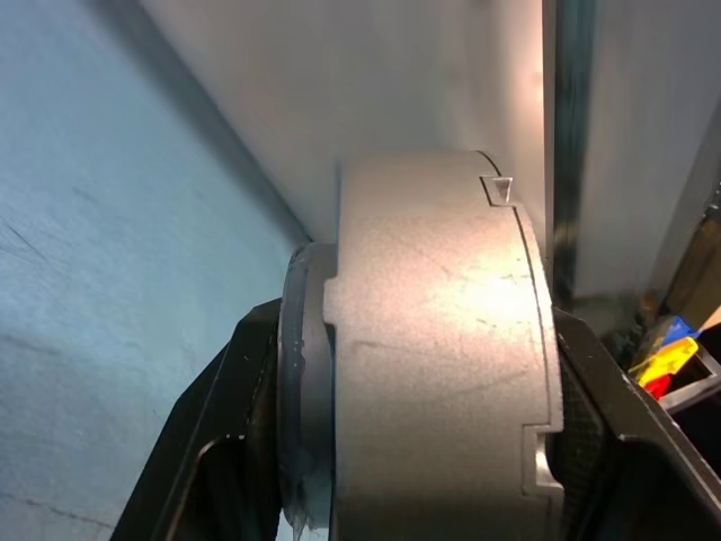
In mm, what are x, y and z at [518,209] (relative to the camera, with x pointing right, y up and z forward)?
(26, 11, 73)

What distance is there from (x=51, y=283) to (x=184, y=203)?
15.3cm

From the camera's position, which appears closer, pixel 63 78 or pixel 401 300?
pixel 401 300

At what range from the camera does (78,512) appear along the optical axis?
5.21 inches

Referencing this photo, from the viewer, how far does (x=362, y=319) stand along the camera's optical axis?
6.3 centimetres

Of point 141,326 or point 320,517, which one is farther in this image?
point 141,326

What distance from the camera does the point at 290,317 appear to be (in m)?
0.072

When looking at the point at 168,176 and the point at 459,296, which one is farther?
the point at 168,176

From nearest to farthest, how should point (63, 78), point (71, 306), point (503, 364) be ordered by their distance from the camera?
point (503, 364) → point (71, 306) → point (63, 78)

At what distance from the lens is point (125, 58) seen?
32.6cm

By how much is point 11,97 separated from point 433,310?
22.1 centimetres

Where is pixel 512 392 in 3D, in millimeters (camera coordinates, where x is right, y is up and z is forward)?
(21, -16, 61)

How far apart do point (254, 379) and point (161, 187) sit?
257mm

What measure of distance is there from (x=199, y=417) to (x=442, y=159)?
2.32 inches

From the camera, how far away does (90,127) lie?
23.8 centimetres

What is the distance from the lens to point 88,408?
0.153 meters

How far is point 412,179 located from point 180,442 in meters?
0.055

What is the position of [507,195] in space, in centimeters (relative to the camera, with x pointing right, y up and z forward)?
(2.5, 1.3, 7.6)

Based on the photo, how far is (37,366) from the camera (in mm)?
142

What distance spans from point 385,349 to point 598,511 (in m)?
0.037

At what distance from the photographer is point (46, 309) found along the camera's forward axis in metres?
0.156

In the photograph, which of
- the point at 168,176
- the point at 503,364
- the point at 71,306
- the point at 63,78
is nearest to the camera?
the point at 503,364

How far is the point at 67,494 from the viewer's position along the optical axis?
0.132 metres
